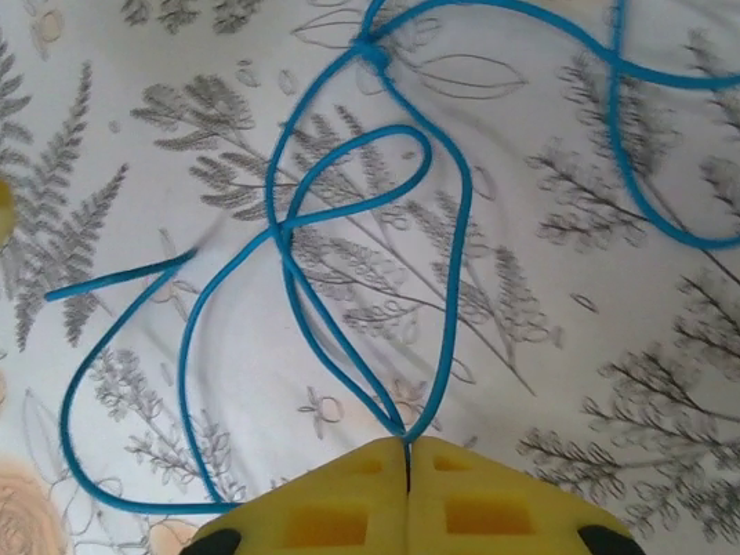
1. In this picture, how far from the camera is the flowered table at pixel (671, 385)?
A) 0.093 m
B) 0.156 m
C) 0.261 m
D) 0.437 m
A
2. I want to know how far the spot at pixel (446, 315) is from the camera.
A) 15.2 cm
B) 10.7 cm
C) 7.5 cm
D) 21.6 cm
B
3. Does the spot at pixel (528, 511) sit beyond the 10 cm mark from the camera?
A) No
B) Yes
A
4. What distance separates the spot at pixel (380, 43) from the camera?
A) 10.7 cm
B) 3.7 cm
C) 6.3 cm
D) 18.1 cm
A
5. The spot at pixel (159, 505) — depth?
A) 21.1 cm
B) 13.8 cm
B
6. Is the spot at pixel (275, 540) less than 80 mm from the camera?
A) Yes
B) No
A
